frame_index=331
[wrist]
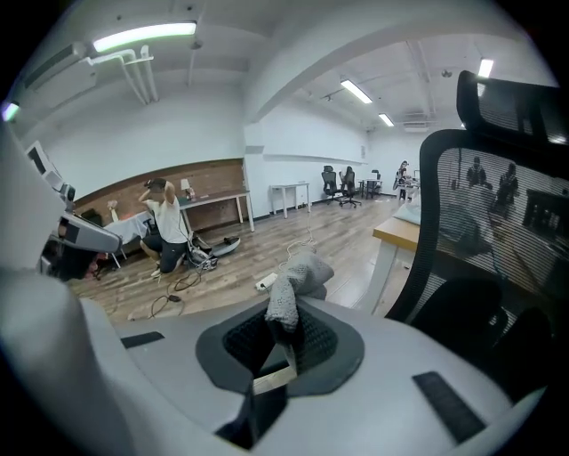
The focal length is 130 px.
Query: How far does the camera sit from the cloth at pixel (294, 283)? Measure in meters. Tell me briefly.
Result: 0.10 m.
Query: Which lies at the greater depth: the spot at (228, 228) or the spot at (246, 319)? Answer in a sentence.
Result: I'd go with the spot at (228, 228).
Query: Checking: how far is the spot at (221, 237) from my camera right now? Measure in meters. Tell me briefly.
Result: Somewhere near 2.24 m.
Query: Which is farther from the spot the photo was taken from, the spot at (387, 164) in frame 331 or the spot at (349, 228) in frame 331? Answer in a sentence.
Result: It's the spot at (387, 164) in frame 331.
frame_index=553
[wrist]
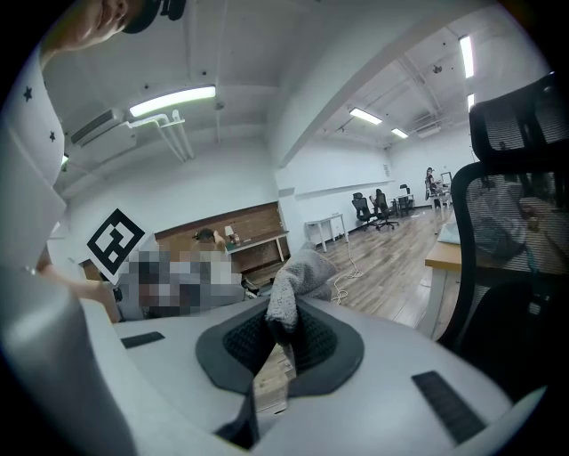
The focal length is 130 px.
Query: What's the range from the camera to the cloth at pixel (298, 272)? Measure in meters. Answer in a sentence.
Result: The depth is 0.11 m.
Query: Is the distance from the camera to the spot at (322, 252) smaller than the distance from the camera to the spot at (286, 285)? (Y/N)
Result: N
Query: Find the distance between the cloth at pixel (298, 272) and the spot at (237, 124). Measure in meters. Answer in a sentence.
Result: I'd say 3.20 m.
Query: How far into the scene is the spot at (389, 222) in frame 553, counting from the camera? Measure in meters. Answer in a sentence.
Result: The camera is 3.30 m from the spot at (389, 222) in frame 553.
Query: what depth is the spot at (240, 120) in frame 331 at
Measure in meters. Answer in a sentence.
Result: I'd estimate 2.21 m.
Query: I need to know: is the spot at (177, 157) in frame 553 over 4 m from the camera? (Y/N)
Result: N
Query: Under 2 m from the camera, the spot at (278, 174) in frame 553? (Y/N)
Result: N
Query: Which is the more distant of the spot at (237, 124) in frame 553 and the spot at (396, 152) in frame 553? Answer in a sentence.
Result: The spot at (396, 152) in frame 553 is farther.
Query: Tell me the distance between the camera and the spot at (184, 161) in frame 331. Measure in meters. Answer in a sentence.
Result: It's about 1.91 m away.
